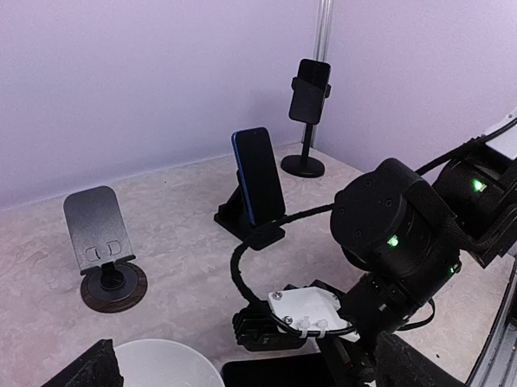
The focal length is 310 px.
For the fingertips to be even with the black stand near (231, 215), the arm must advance 41.3 centimeters.
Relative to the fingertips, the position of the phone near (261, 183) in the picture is higher.
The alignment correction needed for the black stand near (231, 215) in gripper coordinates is 2.0 centimeters to the left and 16.2 centimeters down.
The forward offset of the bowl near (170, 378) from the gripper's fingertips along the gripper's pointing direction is 8.2 centimeters.
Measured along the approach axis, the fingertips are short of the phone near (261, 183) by 36.7 centimeters.
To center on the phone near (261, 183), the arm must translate right.
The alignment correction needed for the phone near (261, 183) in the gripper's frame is 2.7 centimeters to the right and 8.5 centimeters down.
